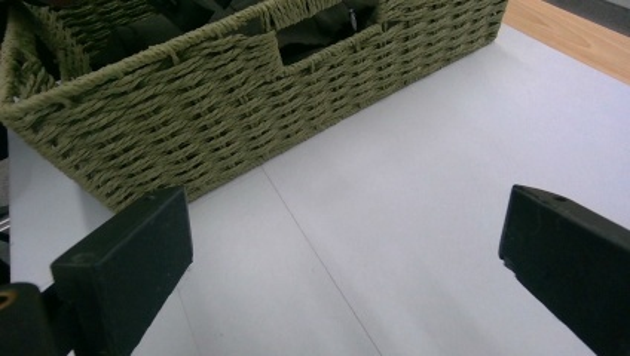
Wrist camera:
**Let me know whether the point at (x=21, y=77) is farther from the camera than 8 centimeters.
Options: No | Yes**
Yes

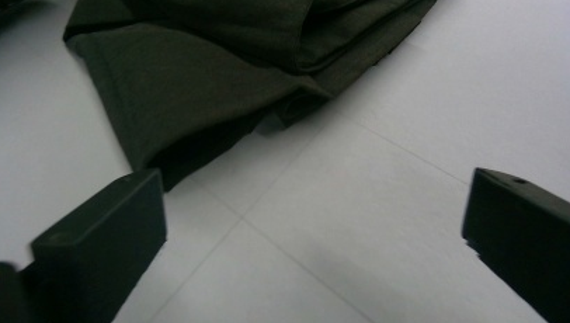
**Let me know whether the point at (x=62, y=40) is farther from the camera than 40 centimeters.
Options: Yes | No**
No

